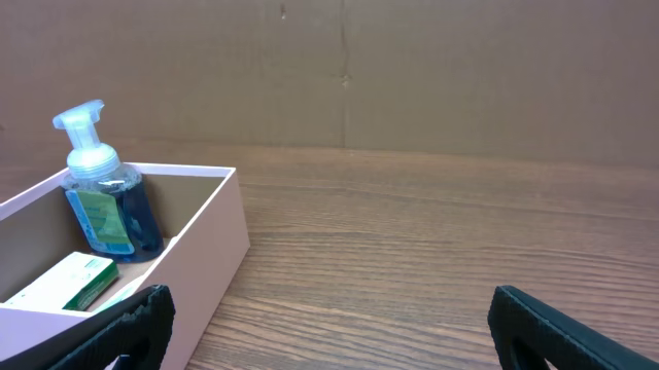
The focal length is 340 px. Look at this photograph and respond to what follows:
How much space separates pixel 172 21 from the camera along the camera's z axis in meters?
0.58

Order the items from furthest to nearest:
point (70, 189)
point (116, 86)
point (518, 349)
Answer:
point (116, 86) → point (70, 189) → point (518, 349)

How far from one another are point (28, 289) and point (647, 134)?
829 mm

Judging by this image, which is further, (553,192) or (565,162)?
(565,162)

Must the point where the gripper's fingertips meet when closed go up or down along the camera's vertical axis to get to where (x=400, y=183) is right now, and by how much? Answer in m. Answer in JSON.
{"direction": "up", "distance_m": 0.035}

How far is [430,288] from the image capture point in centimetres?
33.1

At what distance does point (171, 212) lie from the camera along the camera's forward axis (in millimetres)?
386

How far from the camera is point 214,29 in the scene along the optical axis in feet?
1.88

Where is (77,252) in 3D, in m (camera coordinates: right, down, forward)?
(-0.260, 0.072, 0.345)

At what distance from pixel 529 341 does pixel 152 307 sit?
0.09m

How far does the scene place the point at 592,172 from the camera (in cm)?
52.9

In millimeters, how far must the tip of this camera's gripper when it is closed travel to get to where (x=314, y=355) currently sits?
206

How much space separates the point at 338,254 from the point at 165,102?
500mm

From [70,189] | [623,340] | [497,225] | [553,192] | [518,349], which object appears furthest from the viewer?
[553,192]

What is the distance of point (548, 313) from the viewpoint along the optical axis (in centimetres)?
7.3

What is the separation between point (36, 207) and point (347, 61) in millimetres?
457

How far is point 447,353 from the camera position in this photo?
270 mm

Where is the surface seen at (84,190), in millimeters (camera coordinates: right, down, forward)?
(-239, 7, 327)

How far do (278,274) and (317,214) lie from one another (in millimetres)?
118

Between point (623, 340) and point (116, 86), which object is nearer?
point (623, 340)

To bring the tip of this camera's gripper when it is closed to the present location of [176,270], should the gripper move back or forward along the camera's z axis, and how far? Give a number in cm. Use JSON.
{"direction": "forward", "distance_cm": 15.1}

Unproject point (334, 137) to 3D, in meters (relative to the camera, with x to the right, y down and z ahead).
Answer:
(0.014, -0.088, 0.630)

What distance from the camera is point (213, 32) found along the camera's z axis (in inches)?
22.65

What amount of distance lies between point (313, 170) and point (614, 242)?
1.338ft

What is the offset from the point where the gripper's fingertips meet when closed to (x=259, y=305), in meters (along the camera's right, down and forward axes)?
(-0.063, 0.082, 0.223)

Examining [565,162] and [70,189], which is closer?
[70,189]

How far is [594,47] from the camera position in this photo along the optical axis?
0.48 metres
